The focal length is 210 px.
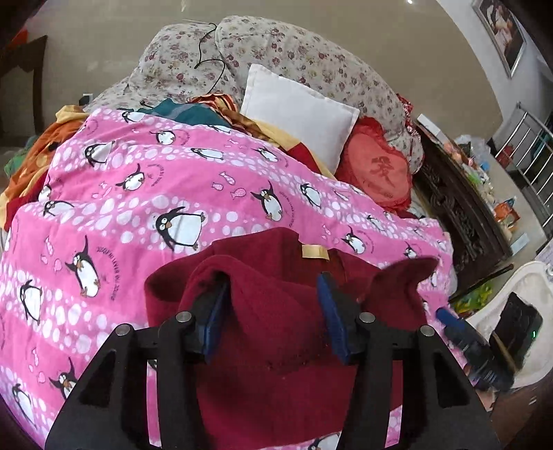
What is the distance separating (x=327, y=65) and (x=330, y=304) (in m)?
0.808

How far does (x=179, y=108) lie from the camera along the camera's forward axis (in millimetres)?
434

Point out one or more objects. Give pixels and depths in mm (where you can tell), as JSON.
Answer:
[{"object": "red heart cushion", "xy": [377, 170], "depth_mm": 734}, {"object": "dark wooden cabinet", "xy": [460, 215]}, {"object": "white pillow", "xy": [297, 111], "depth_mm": 582}, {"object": "floral bolster", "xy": [294, 55], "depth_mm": 553}, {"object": "pink penguin blanket", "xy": [145, 194], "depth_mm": 208}, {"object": "beige label", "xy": [313, 252], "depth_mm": 277}]

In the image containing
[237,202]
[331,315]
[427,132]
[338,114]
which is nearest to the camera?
[331,315]

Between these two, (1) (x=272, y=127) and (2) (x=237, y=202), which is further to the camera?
(1) (x=272, y=127)

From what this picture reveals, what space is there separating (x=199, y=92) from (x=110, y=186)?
19.09 inches

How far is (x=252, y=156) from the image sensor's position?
0.345m

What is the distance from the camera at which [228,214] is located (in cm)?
24.1

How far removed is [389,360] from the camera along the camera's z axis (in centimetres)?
5.1

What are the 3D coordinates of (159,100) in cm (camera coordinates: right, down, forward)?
(-34.8, -38.1, 49.7)

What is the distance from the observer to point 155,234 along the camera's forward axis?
0.629ft

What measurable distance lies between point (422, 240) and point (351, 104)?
1.829 ft

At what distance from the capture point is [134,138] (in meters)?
0.276

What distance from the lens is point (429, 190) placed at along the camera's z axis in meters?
1.021

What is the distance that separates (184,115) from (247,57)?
0.333 metres

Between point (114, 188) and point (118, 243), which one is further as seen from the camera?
point (114, 188)

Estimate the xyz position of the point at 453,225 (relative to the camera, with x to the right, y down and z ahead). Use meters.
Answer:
(0.976, -0.007, 0.854)

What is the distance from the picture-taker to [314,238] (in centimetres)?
32.9
